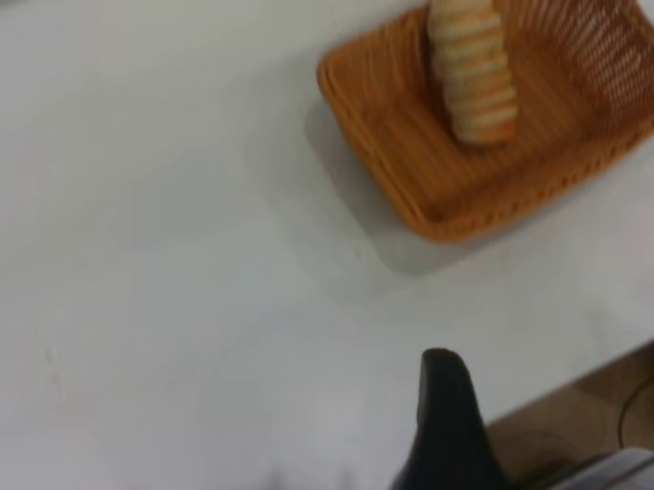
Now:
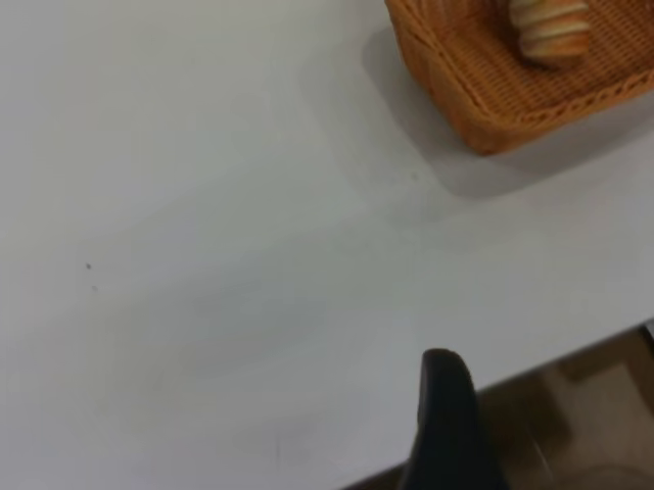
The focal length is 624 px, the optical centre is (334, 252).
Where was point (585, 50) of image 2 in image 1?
[514, 132]
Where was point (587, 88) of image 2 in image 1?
[515, 170]
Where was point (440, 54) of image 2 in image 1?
[380, 160]
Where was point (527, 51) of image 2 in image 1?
[460, 134]
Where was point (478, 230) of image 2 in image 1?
[416, 309]
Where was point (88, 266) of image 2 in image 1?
[46, 362]
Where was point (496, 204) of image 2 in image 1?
[432, 283]
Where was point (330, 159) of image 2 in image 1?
[278, 240]
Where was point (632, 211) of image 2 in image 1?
[551, 287]
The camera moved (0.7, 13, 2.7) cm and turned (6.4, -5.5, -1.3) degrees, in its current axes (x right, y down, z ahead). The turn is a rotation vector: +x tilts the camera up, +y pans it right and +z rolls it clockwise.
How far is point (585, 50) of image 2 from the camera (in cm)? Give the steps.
In image 1: (514, 132)
Lens distortion: small
With the camera's turn undone = (514, 132) rotated by (-6.4, 5.5, 1.3) degrees = (580, 205)
Disparity in y = 205 - 50 = 155 px
Pixels from centre = 205 - 252 = -47 px
Depth = (focal length * move down - pixels from centre * move ahead) / disparity = (624 * 13 - (-47) * 2.7) / 155 = (8112 - (-126.9)) / 155 = 8238.9 / 155 = 53.2 cm
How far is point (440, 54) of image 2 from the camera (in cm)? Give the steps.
In image 1: (380, 160)
Lens distortion: small
With the camera's turn undone = (380, 160) rotated by (-6.4, 5.5, 1.3) degrees = (441, 231)
Disparity in y = 231 - 54 = 177 px
Pixels from centre = 231 - 252 = -21 px
Depth = (focal length * move down - pixels from centre * move ahead) / disparity = (624 * 13 - (-21) * 2.7) / 177 = (8112 - (-56.7)) / 177 = 8168.7 / 177 = 46.2 cm
